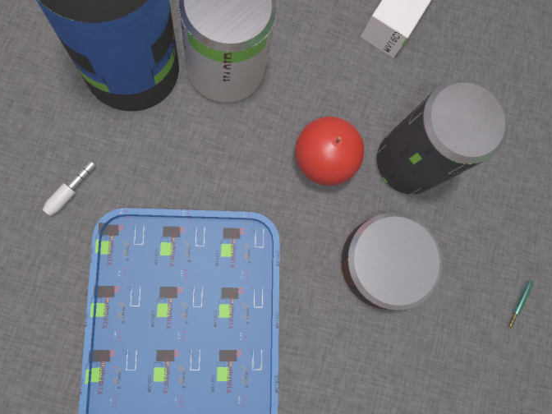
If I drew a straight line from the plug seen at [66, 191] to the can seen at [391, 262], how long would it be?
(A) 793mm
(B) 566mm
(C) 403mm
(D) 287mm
D
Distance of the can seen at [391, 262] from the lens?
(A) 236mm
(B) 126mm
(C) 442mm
C
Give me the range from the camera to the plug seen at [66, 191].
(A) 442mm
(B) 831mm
A
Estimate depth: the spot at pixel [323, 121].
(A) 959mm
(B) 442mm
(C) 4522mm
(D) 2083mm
B
